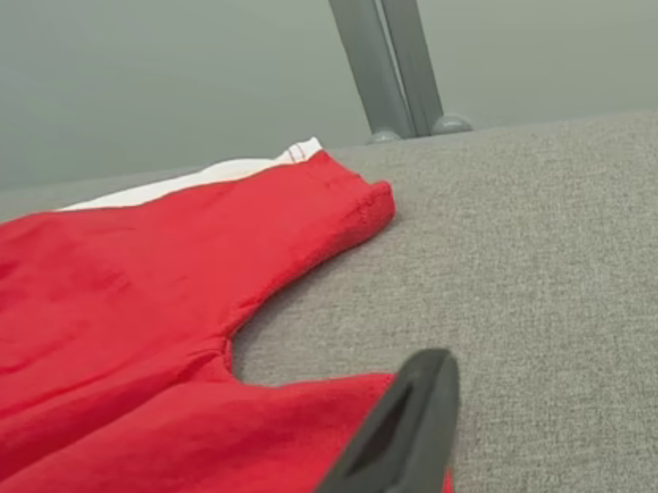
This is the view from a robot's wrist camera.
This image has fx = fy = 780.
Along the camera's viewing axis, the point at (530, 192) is 34.7 centimeters out.
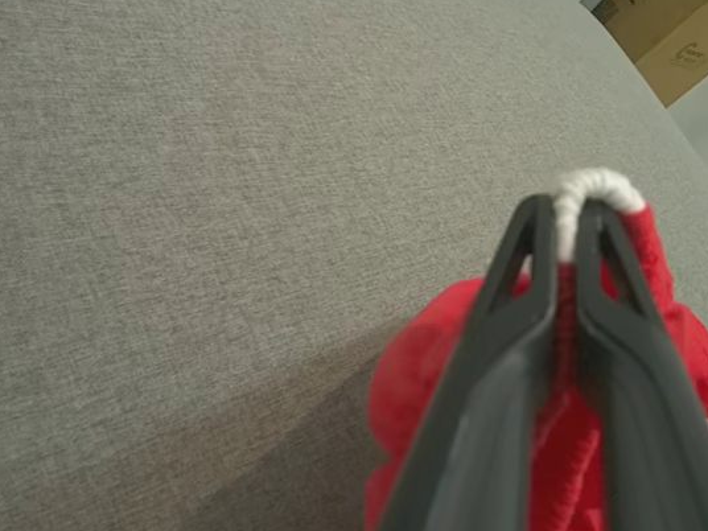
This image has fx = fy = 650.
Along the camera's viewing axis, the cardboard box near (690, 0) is 103.8 centimeters out.
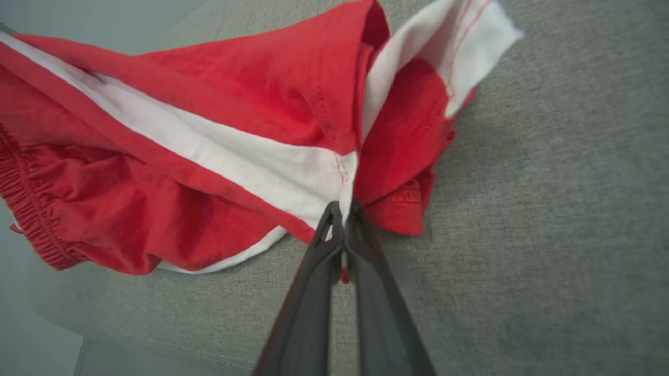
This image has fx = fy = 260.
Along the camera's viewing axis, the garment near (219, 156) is 13.1 centimeters out.
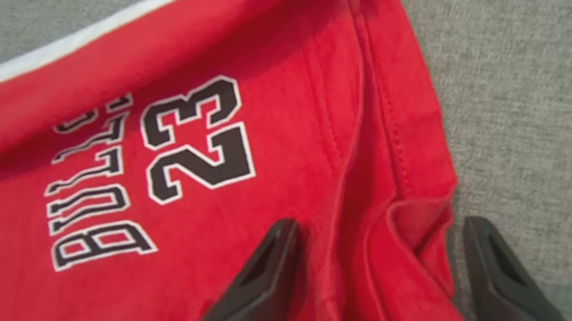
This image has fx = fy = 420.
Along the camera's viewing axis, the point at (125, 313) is 11.1 centimeters out.
